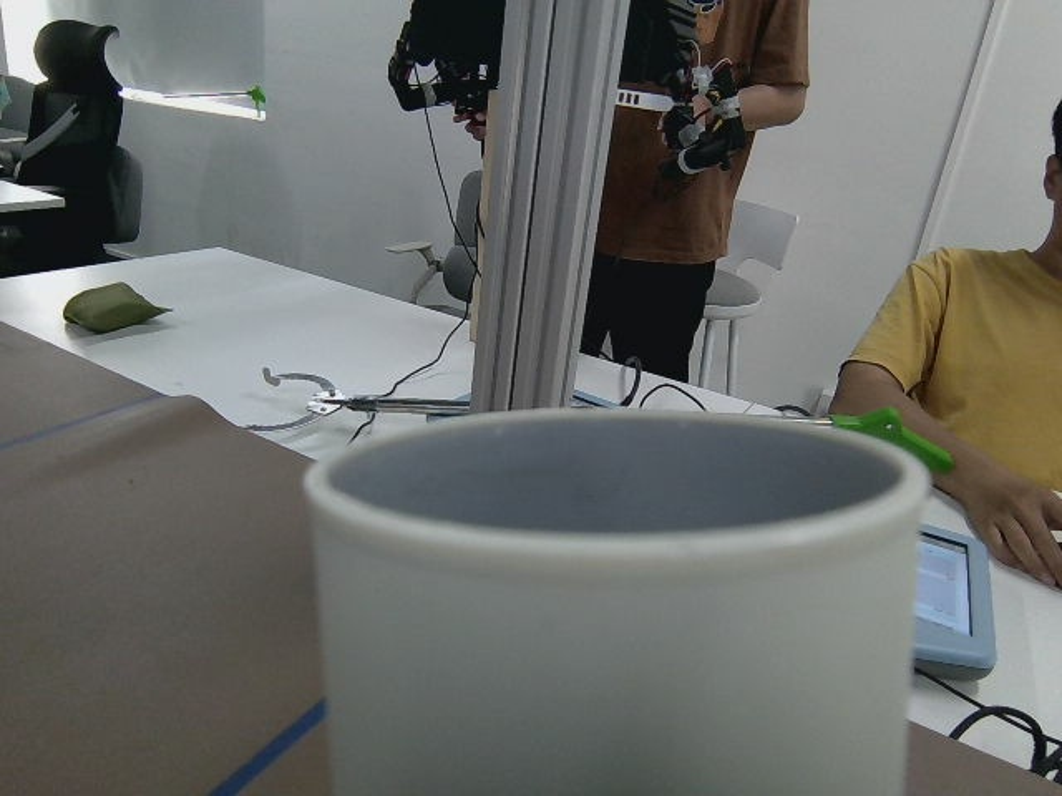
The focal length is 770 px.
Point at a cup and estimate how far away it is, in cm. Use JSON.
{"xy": [581, 601], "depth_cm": 7.1}
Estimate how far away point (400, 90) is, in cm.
114.8
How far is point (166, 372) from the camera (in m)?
1.036
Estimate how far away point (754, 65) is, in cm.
149.3
